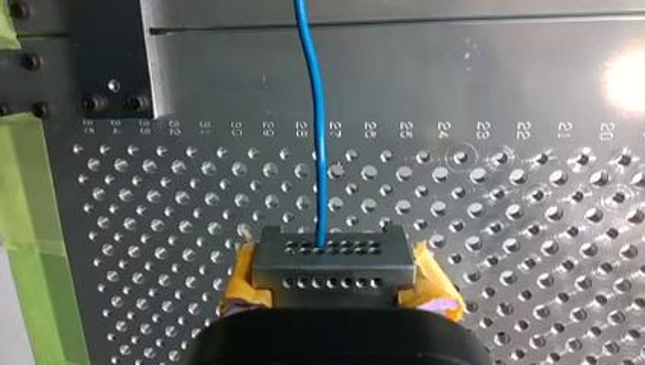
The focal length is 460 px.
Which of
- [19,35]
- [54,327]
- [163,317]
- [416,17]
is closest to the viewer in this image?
[416,17]

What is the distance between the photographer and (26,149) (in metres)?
0.307

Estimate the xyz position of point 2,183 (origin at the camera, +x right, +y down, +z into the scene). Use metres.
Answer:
(-0.224, -0.008, 0.319)

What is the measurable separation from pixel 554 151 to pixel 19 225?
0.351 metres

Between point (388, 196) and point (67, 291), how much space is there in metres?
0.246

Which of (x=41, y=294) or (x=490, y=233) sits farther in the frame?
(x=41, y=294)

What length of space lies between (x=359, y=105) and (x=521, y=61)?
0.084 metres

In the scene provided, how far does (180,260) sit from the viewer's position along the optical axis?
308mm

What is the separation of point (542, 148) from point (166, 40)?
0.217m

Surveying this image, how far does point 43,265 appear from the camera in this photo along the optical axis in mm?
334

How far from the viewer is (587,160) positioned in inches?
9.40

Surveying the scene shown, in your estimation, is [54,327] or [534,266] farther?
[54,327]

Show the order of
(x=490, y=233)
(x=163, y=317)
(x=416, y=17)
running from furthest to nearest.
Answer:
1. (x=163, y=317)
2. (x=490, y=233)
3. (x=416, y=17)

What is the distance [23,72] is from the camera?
0.290 meters

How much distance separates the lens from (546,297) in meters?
0.265

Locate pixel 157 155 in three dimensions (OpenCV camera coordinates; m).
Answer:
(-0.105, -0.025, 0.289)

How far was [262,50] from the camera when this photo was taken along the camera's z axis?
0.256 m

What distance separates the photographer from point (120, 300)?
332 millimetres

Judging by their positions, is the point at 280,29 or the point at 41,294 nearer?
the point at 280,29

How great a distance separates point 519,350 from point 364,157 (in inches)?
5.96

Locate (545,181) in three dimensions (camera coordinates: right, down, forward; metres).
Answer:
(0.118, -0.007, 0.246)

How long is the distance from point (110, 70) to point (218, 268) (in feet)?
0.455

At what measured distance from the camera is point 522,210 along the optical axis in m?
0.253
